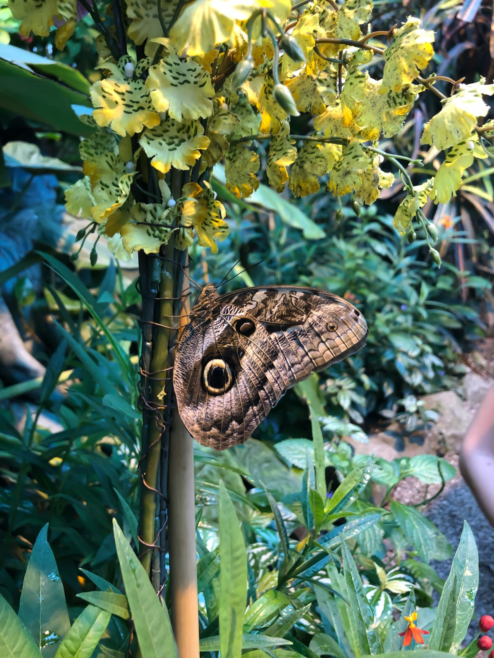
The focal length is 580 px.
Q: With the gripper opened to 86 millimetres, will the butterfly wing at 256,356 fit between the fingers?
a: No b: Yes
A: b
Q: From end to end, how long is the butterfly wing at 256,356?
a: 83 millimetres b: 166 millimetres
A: a
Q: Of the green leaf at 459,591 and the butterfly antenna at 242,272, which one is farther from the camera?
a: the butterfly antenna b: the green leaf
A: b
